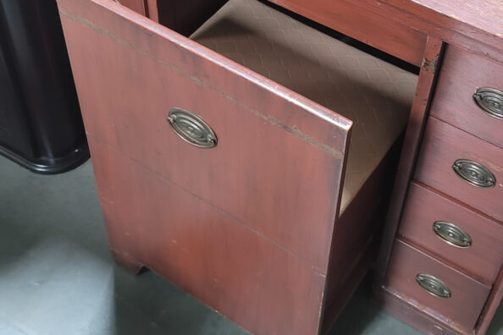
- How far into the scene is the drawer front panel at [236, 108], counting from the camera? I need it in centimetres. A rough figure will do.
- 160 centimetres from the camera.
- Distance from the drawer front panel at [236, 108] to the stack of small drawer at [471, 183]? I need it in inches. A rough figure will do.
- About 18 inches apart.
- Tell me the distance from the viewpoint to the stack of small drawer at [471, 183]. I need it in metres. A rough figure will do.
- 1.81 metres, roughly.
